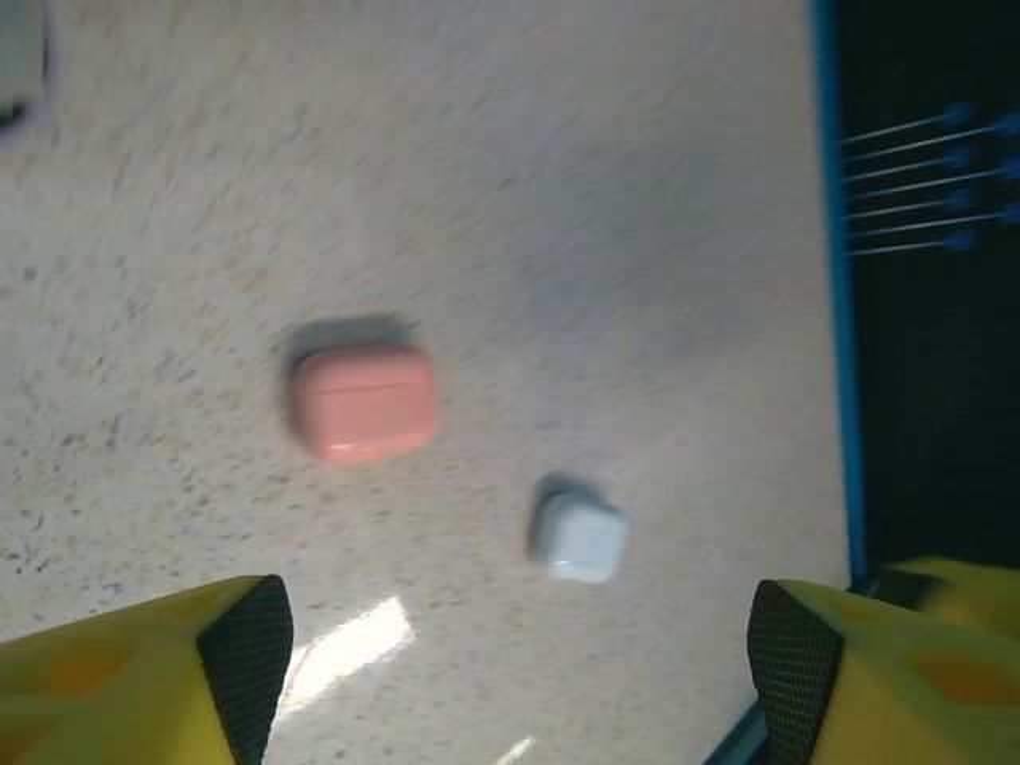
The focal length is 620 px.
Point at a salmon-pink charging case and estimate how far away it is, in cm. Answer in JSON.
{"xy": [367, 405], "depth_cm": 23.9}
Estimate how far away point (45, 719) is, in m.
0.06
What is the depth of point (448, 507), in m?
0.29
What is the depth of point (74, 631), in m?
0.07
